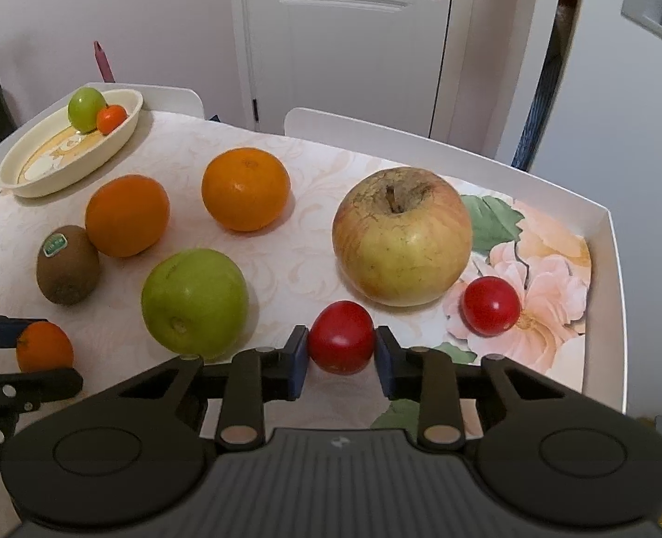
**please estimate depth for the red cherry tomato seen at (341,337)
Give it in cm.**
13.3 cm.

**Estimate the distance from the camera to the large yellow apple seen at (402,236). Give it in cm.**
14.8 cm.

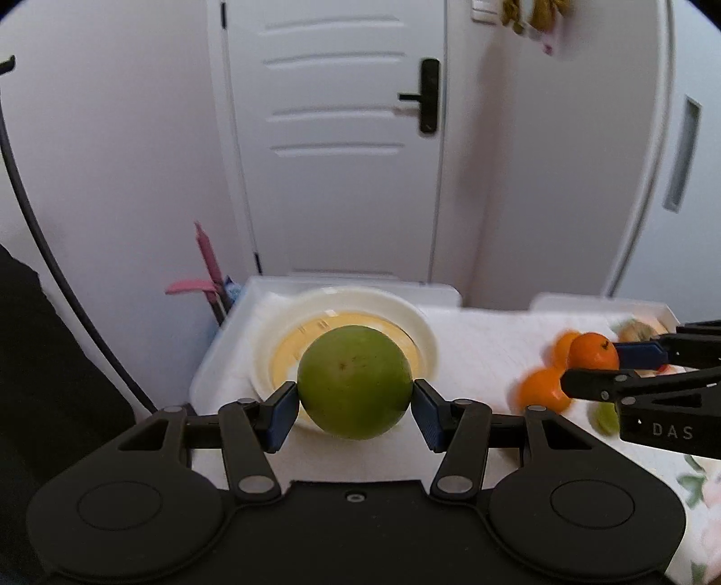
**please estimate depth for pixel (358,238)
Give it in cm.**
134.9 cm.

**Estimate the distance from the camera to the plate seen at (421,333). Give it in cm.**
37.4 cm.

